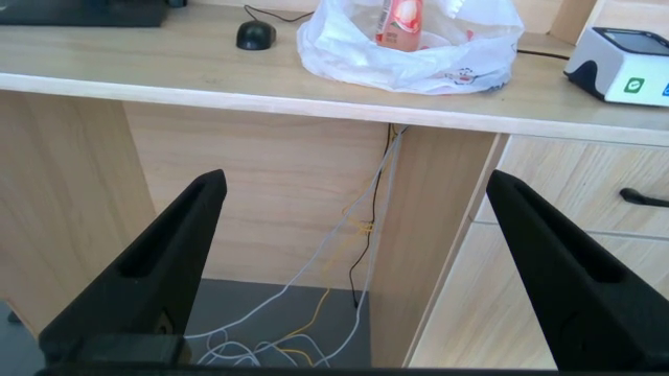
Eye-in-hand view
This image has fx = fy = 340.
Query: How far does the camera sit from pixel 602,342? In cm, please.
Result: 7.4 cm
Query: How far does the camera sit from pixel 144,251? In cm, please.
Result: 8.8 cm
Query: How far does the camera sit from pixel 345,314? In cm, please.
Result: 119.2 cm
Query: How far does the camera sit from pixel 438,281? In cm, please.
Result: 55.1 cm
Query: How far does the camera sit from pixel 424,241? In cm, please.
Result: 63.0 cm
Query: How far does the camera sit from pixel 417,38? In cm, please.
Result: 51.0 cm
